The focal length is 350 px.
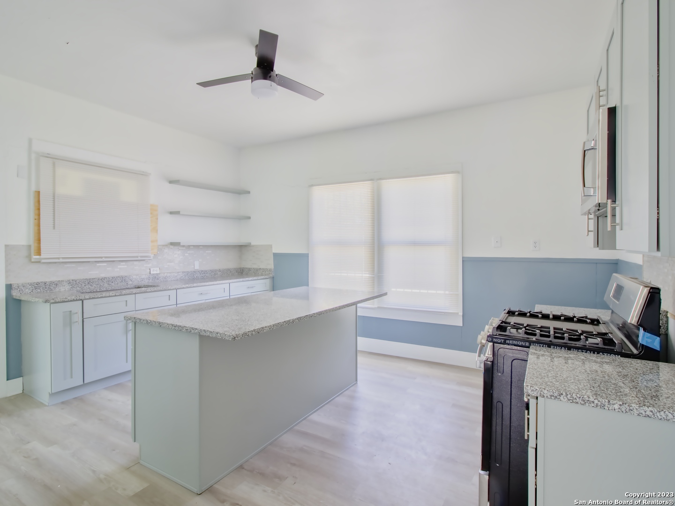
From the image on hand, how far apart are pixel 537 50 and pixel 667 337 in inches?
85.5

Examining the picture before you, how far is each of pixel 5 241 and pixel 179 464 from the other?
2548 mm

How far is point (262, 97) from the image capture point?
2.44m

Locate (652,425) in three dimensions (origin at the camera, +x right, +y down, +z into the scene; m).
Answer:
(0.83, 0.46, 0.93)

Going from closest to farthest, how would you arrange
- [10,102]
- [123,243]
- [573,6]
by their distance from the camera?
[573,6]
[10,102]
[123,243]

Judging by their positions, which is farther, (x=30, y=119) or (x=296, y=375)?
(x=30, y=119)

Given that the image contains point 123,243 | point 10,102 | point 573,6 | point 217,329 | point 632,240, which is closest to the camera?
point 632,240

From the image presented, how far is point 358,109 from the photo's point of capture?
3727 mm

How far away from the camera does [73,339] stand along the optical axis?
2.95m

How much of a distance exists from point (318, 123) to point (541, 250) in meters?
2.76

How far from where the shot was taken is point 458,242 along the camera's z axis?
148 inches

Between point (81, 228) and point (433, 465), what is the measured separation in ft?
11.9

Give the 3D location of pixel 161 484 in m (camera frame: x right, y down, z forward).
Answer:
(-0.95, 1.26, 1.92)

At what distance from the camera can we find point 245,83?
10.2 ft

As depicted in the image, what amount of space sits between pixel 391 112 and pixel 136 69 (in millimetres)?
2401

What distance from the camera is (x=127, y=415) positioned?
273 centimetres

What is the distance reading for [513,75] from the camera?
3.00m

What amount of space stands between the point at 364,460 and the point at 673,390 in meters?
1.63

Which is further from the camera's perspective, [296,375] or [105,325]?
[105,325]

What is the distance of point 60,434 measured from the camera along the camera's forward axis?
7.93ft

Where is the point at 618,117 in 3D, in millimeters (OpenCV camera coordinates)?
(990, -477, 1248)

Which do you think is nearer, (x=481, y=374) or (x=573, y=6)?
(x=573, y=6)

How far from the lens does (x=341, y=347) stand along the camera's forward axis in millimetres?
3115
